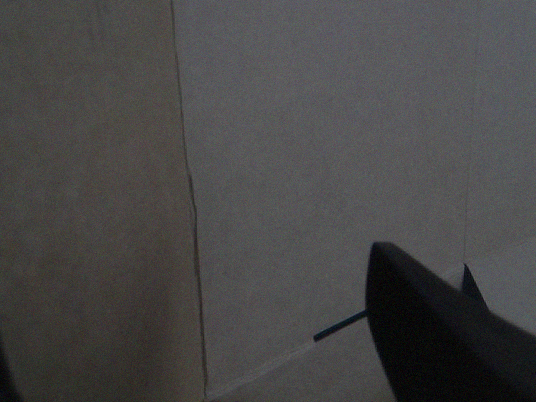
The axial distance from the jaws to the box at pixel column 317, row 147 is 9cm.
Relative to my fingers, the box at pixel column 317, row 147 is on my right.
